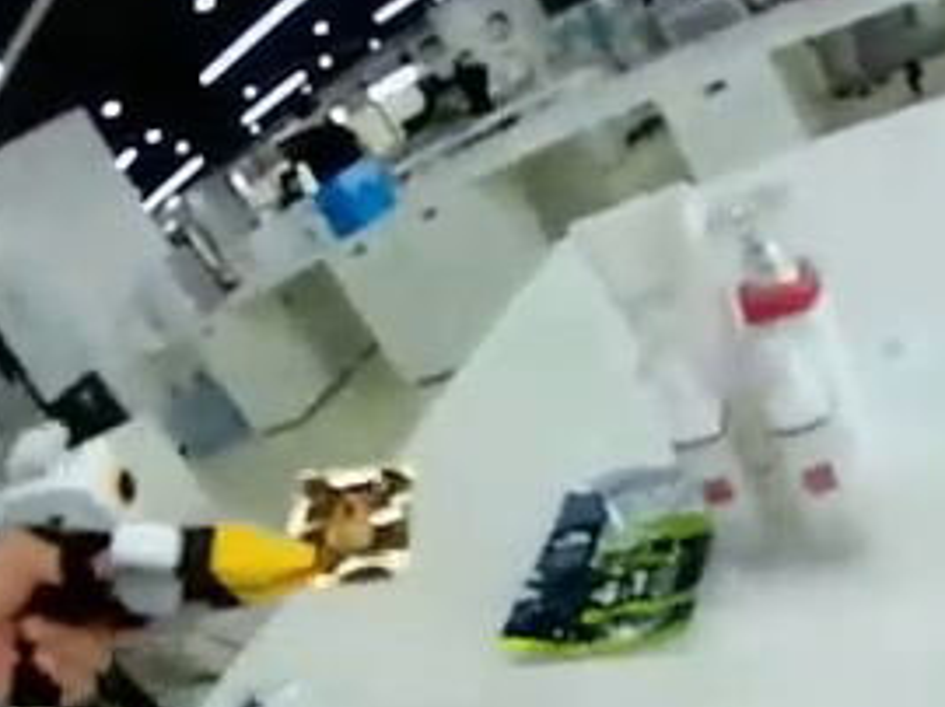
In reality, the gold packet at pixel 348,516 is 6 cm wide.
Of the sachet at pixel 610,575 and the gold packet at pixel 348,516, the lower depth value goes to the gold packet.
